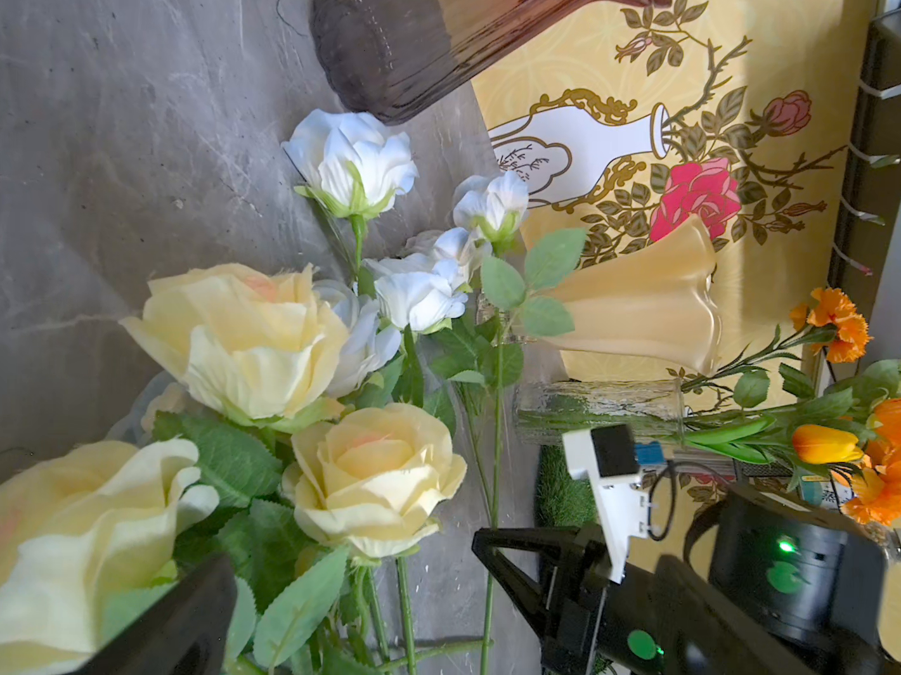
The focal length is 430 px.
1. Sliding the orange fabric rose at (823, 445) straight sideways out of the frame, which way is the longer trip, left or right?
left
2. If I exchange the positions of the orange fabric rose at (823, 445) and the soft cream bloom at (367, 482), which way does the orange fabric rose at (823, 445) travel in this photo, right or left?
left
